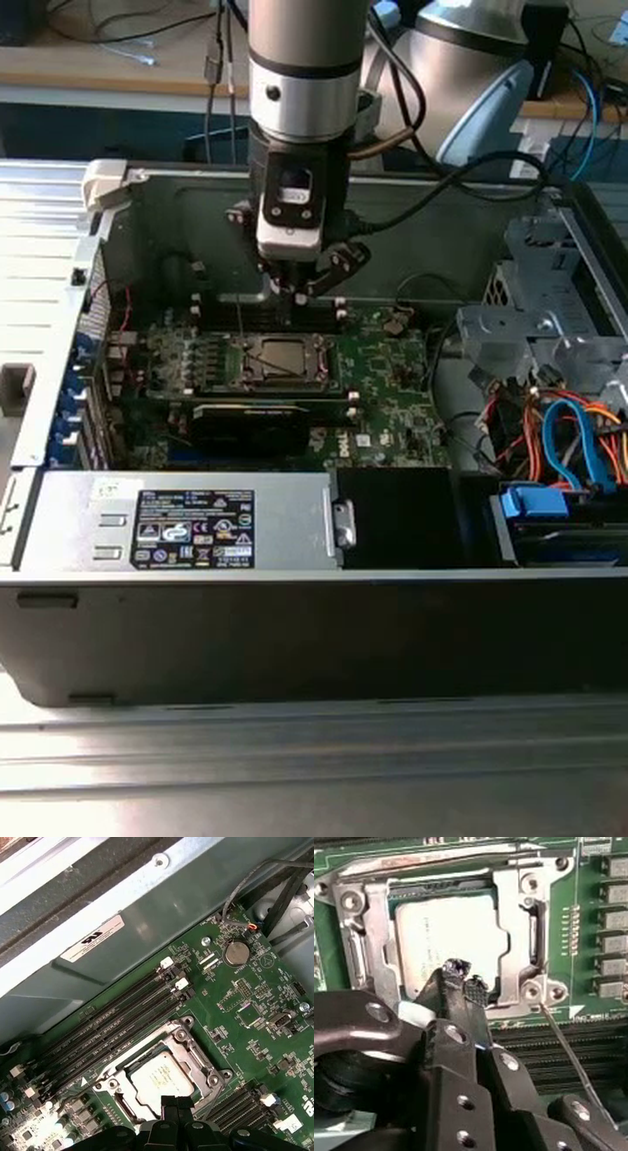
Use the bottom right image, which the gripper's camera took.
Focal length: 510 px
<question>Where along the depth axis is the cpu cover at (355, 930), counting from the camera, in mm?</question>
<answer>202 millimeters</answer>
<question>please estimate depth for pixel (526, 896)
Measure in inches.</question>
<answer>8.0 inches</answer>
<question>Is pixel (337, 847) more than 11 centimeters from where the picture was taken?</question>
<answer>yes</answer>
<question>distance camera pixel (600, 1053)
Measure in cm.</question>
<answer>24.4 centimeters</answer>
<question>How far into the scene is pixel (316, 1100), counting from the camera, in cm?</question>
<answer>10.3 centimeters</answer>
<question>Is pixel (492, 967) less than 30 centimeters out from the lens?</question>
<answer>yes</answer>
